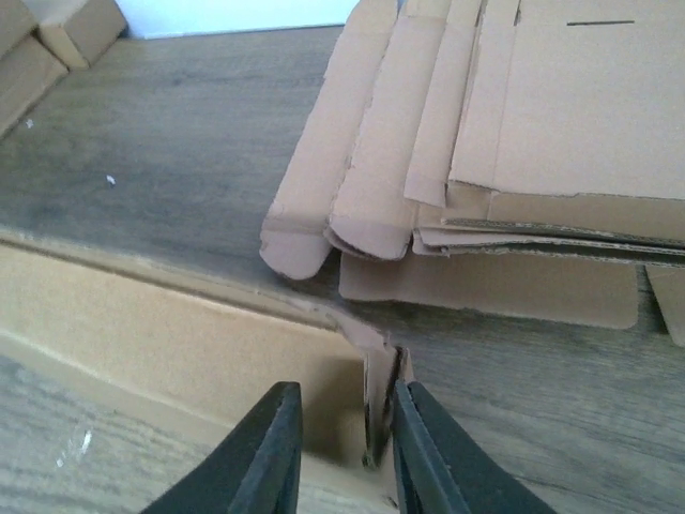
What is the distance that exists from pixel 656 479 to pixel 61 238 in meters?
0.429

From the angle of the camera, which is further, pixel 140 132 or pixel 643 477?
pixel 140 132

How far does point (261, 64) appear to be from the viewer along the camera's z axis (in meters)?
0.439

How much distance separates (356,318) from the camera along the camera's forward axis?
25.7 cm

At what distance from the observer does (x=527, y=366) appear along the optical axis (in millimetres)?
221

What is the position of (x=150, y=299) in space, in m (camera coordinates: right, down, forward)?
(-0.058, 0.013, 0.126)

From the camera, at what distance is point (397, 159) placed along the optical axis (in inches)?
12.05

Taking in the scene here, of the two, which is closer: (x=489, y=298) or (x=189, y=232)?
(x=489, y=298)

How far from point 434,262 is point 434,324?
1.45 inches

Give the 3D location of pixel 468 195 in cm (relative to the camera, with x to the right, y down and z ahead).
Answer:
(8.3, -4.0, 27.2)

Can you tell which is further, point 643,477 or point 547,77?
point 547,77

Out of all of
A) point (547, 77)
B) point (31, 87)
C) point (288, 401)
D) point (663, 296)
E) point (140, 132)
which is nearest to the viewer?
point (288, 401)

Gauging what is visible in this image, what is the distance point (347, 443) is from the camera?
9.1 cm

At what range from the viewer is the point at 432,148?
29.6 cm

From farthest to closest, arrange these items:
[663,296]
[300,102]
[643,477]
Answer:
[300,102] > [663,296] > [643,477]

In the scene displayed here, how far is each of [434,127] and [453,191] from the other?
0.203 feet

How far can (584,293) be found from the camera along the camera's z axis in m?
0.221

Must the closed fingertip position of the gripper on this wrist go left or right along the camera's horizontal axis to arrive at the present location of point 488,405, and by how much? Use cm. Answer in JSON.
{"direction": "right", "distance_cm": 7.5}

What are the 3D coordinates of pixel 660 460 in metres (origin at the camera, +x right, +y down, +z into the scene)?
(0.145, 0.092, 0.187)

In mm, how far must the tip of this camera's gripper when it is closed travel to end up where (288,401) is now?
17

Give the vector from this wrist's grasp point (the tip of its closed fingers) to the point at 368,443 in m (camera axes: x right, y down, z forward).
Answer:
(0.005, 0.006, -0.005)

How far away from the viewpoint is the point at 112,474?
23.3cm

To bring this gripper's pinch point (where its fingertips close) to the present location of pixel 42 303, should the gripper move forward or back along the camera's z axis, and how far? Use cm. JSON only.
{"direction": "forward", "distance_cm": 4.2}

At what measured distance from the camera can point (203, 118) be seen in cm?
40.7

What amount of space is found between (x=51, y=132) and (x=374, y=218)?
0.392 metres

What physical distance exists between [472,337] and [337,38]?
1.156 ft

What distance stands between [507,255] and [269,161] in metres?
0.208
